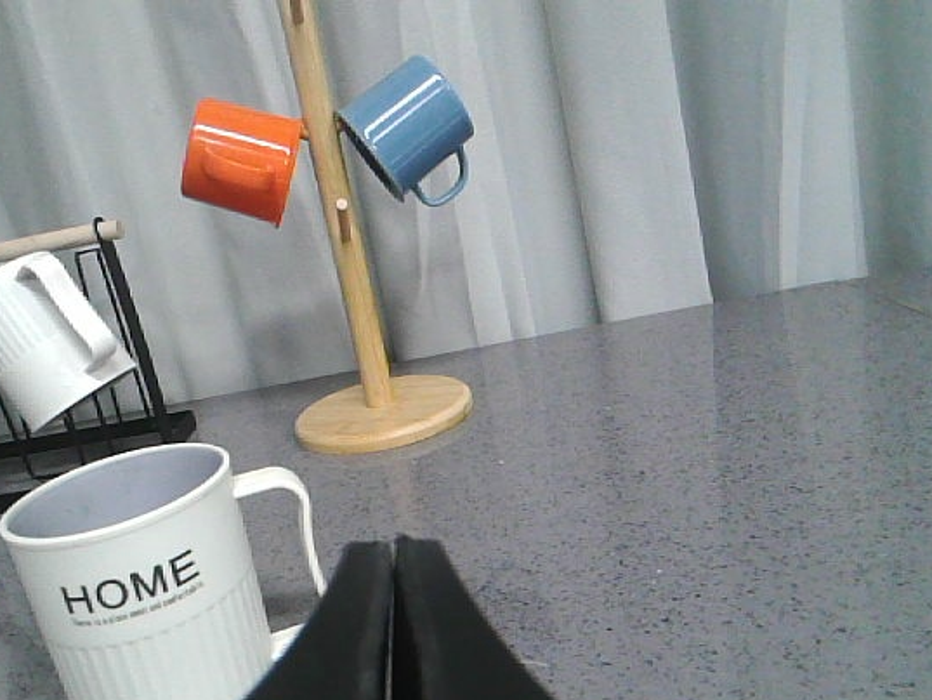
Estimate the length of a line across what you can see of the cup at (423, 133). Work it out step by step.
Real size ~ 7.3 cm
Edge pixels: (374, 170), (462, 105)
Size in the image = sqrt((462 - 374)**2 + (170 - 105)**2) = 109 px
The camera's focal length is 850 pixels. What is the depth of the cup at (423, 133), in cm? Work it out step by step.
Distance from the camera = focal length * real size / size in the image = 850 * 7.3 / 109 = 56.9 cm
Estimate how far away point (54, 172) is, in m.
0.75
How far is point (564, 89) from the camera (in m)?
0.71
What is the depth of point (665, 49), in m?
0.68
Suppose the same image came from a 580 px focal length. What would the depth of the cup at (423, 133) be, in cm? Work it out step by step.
Distance from the camera = focal length * real size / size in the image = 580 * 7.3 / 109 = 38.8 cm
